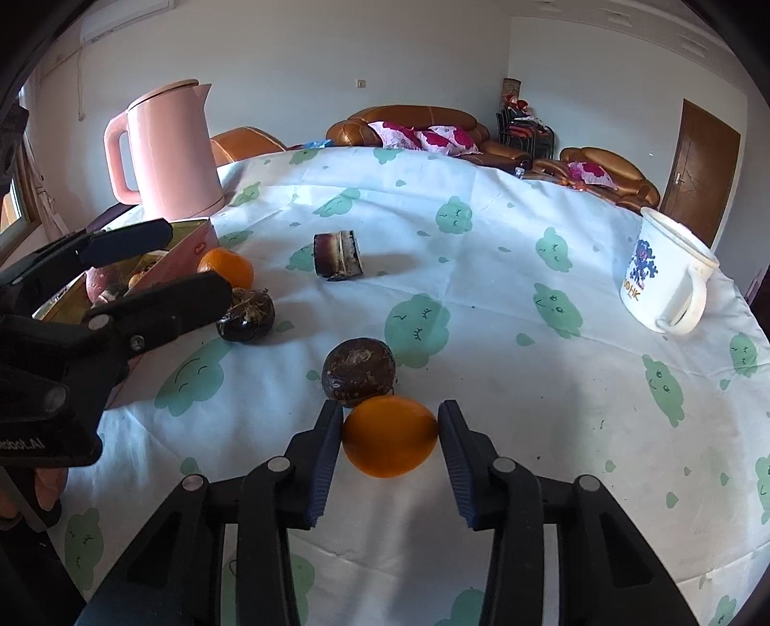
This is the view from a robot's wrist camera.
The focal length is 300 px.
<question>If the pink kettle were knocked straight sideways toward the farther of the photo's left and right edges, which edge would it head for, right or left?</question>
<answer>right</answer>
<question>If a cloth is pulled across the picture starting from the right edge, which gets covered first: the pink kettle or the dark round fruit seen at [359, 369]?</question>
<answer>the dark round fruit</answer>
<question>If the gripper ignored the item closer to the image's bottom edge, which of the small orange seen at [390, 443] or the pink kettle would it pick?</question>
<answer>the pink kettle</answer>
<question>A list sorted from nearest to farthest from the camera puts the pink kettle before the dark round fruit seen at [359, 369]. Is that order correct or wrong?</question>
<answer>wrong</answer>
